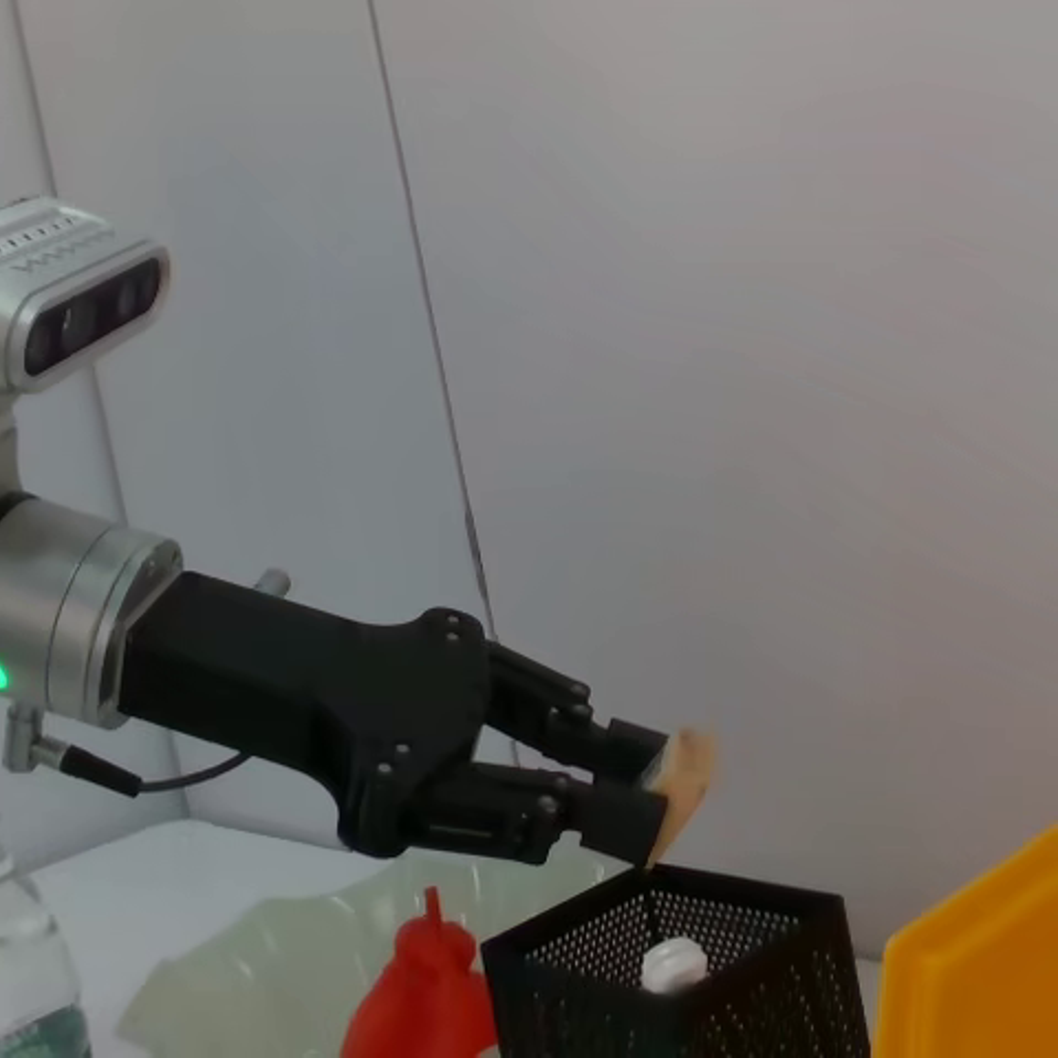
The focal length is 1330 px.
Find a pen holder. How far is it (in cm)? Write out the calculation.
Position in the image: (585, 1003)
Edge pixels: (483, 962), (854, 962)
Apparent span = 854 − 483 = 371 px
Physical span ≈ 10.1 cm
Depth = focal length × physical span / apparent span = 1330 × 10.1 / 371 = 36.2 cm
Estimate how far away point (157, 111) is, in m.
0.863
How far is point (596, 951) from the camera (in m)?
0.409
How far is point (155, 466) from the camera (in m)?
0.959
